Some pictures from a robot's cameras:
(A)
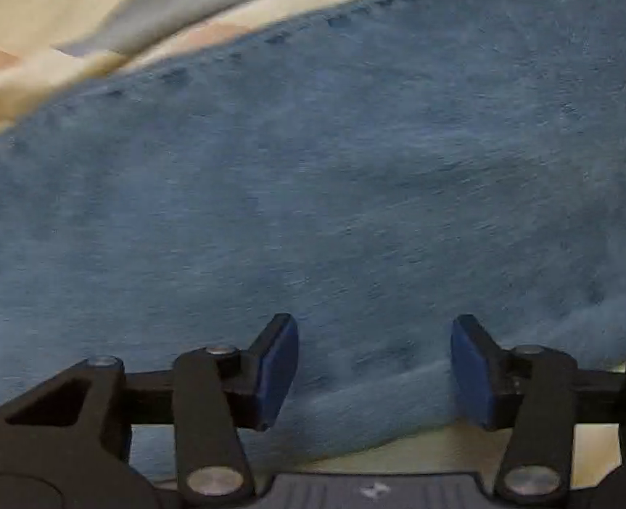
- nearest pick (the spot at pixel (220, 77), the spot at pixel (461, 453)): The spot at pixel (461, 453)
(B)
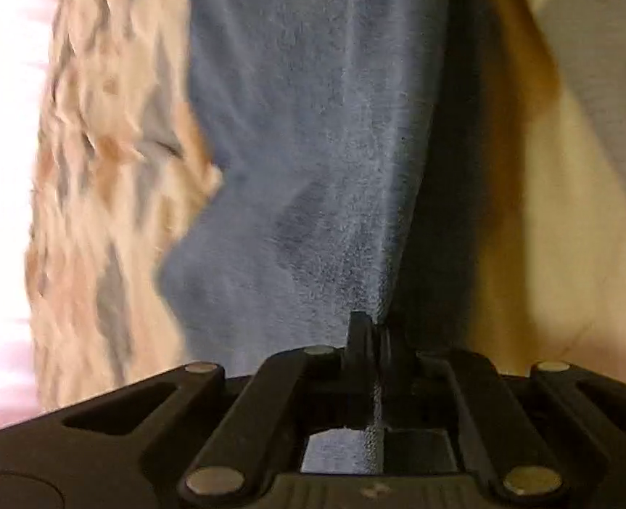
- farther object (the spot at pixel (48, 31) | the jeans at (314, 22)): The spot at pixel (48, 31)
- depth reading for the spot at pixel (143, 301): 444mm
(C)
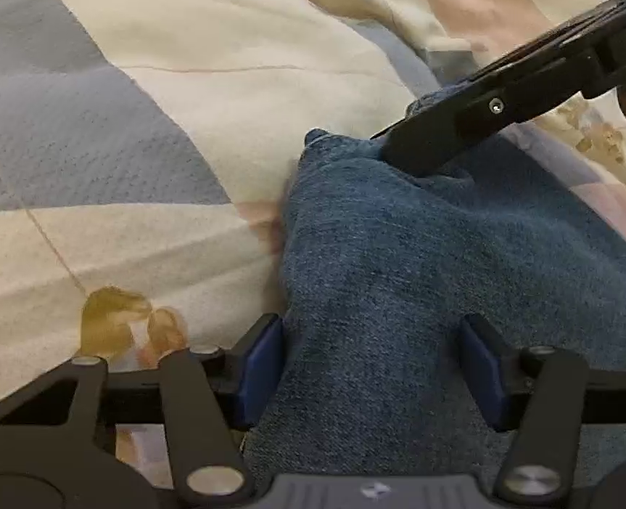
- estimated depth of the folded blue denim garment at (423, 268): 161mm
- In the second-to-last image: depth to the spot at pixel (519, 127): 140mm
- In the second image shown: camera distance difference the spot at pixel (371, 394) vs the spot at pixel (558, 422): 26mm
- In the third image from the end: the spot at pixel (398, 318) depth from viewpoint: 164mm
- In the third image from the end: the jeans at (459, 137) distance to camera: 175mm
